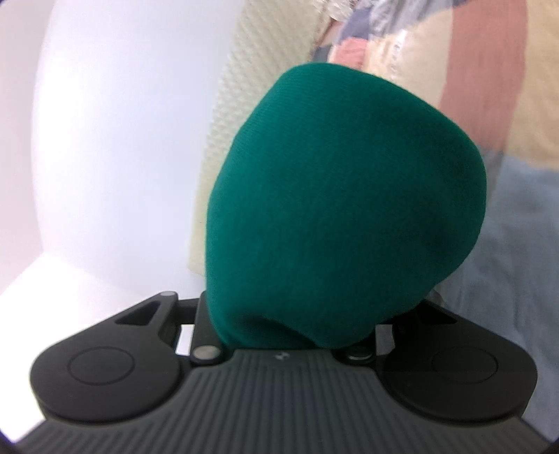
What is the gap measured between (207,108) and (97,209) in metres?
1.023

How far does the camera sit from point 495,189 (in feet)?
0.674

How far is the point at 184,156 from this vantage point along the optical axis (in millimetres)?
1287

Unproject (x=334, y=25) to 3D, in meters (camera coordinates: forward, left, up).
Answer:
(0.903, -0.214, 0.838)

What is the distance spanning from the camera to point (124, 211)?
142.5 centimetres

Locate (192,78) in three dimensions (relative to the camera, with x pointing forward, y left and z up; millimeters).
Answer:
(1105, 463, 685)

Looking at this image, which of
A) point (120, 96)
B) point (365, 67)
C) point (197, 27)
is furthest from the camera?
point (120, 96)

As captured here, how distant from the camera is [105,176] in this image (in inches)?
51.70

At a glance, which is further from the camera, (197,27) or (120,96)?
(120,96)

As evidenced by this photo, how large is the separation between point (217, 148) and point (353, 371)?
50.41 inches

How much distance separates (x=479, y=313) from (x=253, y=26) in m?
1.254

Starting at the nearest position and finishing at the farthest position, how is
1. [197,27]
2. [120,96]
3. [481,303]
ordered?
1. [481,303]
2. [197,27]
3. [120,96]

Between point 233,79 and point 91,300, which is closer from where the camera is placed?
point 233,79

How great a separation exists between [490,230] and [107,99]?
166.8 cm

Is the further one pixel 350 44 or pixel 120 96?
pixel 120 96

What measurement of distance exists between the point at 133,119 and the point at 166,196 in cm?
49.3

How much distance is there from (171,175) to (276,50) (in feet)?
2.823

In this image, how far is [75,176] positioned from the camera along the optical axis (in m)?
1.279

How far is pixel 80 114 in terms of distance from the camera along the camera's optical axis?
3.664ft

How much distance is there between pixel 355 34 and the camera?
2.224 ft

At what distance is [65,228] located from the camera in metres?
1.426

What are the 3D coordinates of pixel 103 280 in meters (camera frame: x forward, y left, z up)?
(1.667, 1.471, -0.527)

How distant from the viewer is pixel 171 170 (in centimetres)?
132.3
